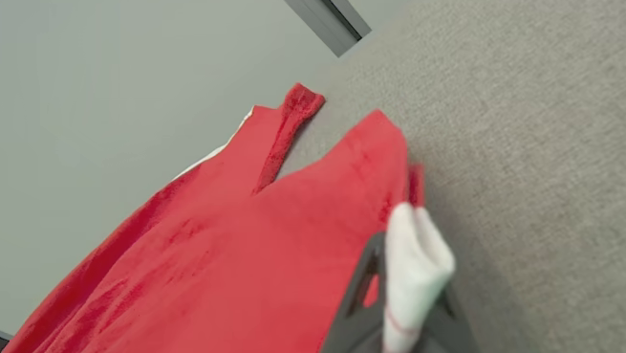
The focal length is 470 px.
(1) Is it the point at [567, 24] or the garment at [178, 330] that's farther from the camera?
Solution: garment at [178, 330]
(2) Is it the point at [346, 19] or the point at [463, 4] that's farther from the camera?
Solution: point at [346, 19]
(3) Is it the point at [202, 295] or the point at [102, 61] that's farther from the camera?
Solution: point at [102, 61]
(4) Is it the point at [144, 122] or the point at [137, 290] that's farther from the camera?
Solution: point at [144, 122]
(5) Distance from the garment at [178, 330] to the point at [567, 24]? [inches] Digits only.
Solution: 8.6
